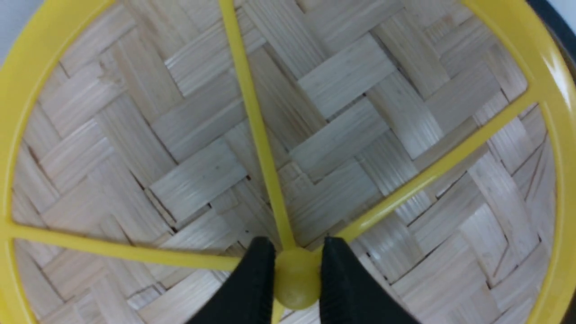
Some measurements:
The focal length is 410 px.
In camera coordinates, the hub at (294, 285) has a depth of 0.112m.
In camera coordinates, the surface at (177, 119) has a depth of 0.140m.
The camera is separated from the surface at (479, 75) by 0.145m.
